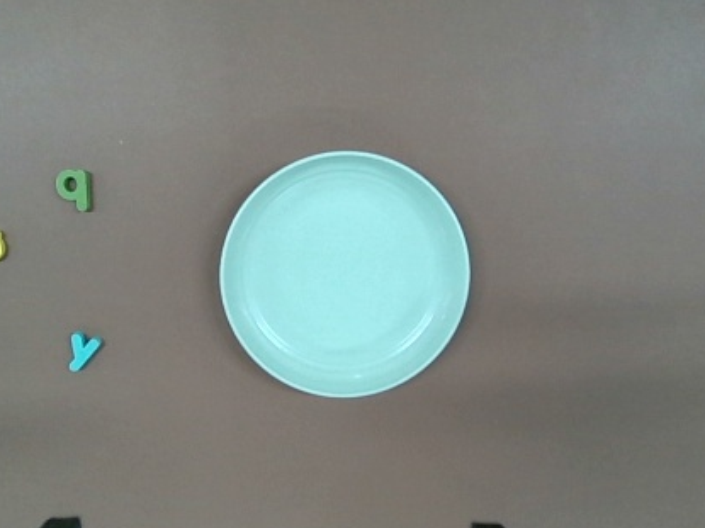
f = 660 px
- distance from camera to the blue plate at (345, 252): 54 centimeters
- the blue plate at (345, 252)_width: 20 centimeters
